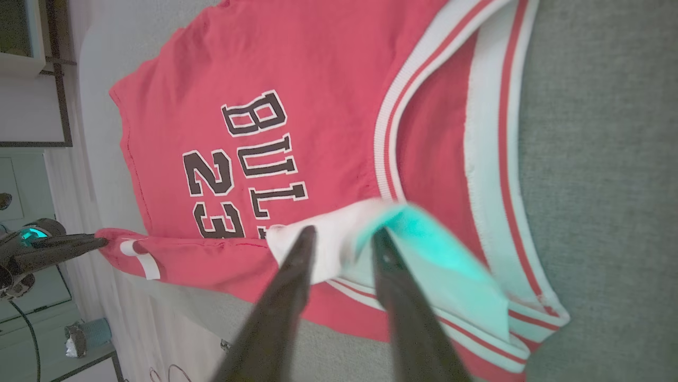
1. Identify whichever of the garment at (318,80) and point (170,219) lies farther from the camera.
Point (170,219)
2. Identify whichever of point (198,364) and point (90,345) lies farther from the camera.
Point (90,345)
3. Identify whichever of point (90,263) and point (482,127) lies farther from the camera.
Point (90,263)
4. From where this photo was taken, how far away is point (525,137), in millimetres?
116 millimeters
